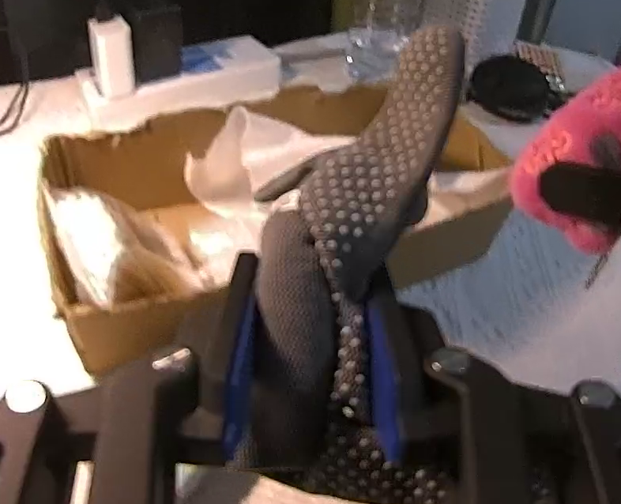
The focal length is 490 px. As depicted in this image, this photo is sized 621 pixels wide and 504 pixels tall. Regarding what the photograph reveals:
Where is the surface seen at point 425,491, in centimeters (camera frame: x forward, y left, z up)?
(8.8, -2.3, -5.0)

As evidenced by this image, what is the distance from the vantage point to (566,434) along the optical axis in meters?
0.073

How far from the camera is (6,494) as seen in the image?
0.172 ft

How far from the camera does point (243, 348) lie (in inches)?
3.61

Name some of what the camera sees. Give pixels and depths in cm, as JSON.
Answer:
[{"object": "grey dotted glove", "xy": [366, 185], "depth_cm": 11.0}, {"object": "cardboard box", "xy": [122, 319], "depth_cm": 18.5}]

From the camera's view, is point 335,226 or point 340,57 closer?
point 335,226

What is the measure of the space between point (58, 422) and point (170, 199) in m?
0.245

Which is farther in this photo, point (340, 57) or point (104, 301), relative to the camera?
point (340, 57)

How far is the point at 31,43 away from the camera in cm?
65.4

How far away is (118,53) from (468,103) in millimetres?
340

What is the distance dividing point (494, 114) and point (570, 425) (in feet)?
1.418

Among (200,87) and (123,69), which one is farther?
(200,87)

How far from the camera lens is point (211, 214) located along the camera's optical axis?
312 millimetres

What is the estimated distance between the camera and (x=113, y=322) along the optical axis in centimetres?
18.6

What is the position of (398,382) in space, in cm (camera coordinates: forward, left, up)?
(8.1, -1.5, -2.3)

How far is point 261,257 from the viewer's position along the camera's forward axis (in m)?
0.108

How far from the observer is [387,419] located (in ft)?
0.267

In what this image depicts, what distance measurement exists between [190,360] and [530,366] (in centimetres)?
23.3
